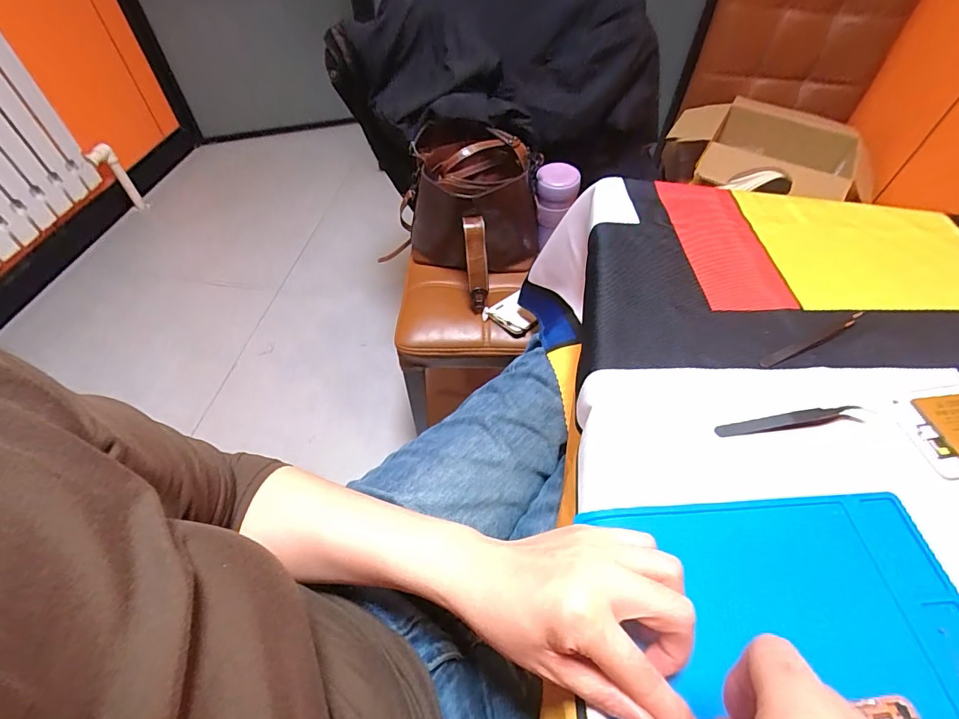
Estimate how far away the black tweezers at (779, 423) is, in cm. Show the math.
Edges: (714, 430), (862, 408)
Physical span across the view ≈ 11.3 cm
Span in the image = √((862 - 714)² + (430 - 408)²) = 150 px
Focal length ≈ 450 px
Depth = focal length × physical span / span in the image = 450 × 11.3 / 150 = 33.9 cm
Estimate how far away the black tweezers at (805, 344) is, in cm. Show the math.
Edges: (759, 366), (863, 315)
Physical span across the view ≈ 10.2 cm
Span in the image = √((863 - 759)² + (366 - 315)²) = 116 px
Depth = focal length × physical span / span in the image = 450 × 10.2 / 116 = 39.6 cm
